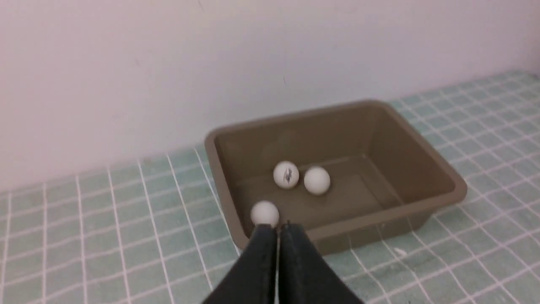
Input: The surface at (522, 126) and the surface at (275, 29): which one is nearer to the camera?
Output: The surface at (275, 29)
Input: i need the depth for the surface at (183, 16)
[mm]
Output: 527 mm
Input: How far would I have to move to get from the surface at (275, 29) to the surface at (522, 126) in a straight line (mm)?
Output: 528 mm
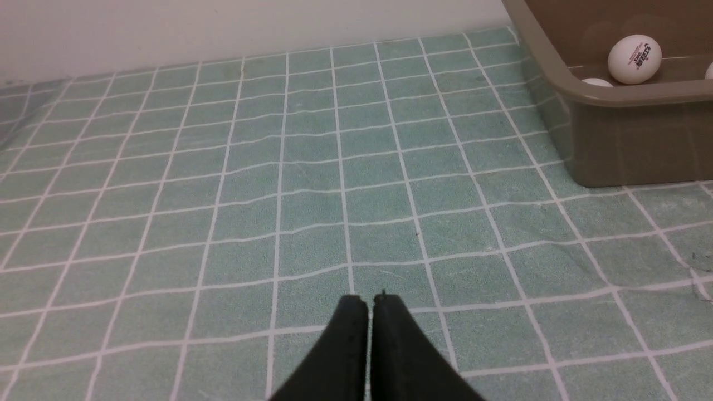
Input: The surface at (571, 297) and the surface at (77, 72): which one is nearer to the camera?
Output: The surface at (571, 297)
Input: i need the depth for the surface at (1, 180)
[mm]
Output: 430 mm
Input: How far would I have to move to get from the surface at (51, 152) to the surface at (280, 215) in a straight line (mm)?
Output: 250 mm
